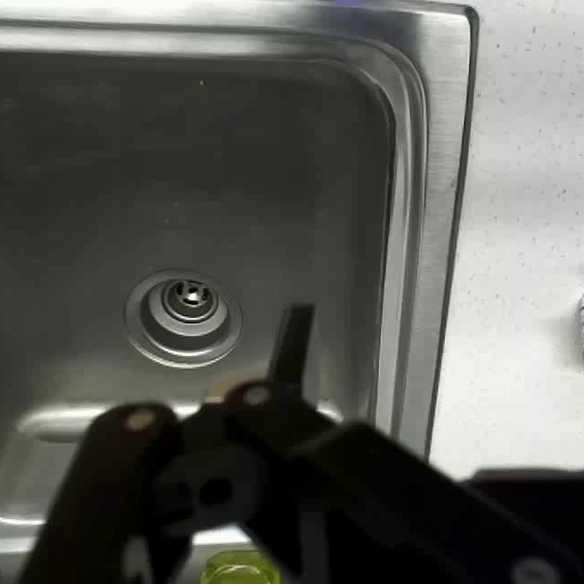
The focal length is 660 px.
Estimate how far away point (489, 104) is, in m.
0.437
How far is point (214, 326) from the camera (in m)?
0.682
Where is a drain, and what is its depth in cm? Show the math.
Location: (182, 314)
Edges: (125, 318), (240, 318)
Size in the image = 240 − 125 = 115 px
Actual size ≈ 11.2 cm
Depth = focal length × actual size ÷ size in the image = 660 × 11.2 ÷ 115 = 64.3 cm
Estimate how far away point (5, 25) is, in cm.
38.6
